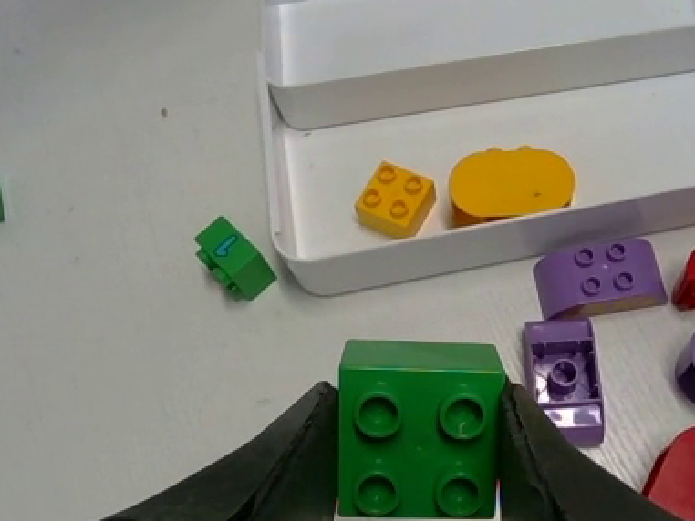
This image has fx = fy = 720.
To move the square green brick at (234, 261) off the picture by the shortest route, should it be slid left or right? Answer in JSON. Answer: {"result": "left"}
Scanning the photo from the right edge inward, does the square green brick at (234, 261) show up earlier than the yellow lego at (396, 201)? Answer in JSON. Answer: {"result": "no"}
